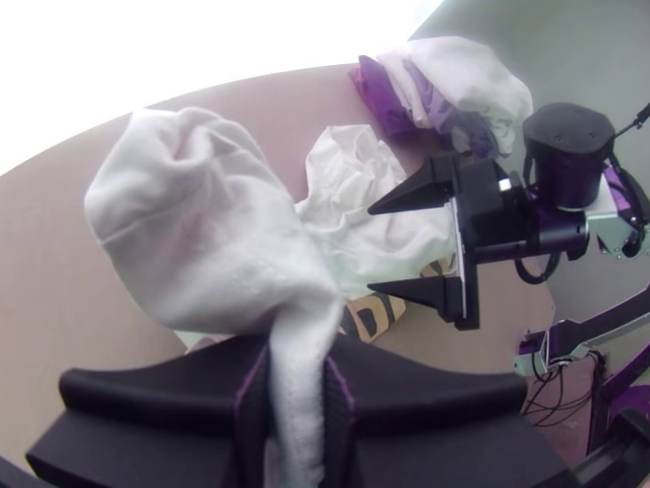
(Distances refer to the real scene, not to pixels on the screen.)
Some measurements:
<question>Work out how far pixel 433,232 is from pixel 152,325.</question>
<answer>30.8 cm</answer>
<question>Work out how far pixel 486,335 is from pixel 478,204.</question>
<answer>33.4 cm</answer>
<question>Work out how far pixel 250,129 is from pixel 385,83.</question>
<answer>26.6 cm</answer>
<question>Tell me how far into the scene pixel 433,232 sits, measured from the camera.</question>
<answer>34.1 cm</answer>
<question>Is pixel 137,47 in front of pixel 385,83, as seen from the camera? (Y/N)</question>
<answer>Y</answer>
<question>Please report how much more distance separates the camera from pixel 250,129 than from pixel 478,204.</question>
<answer>14.5 cm</answer>
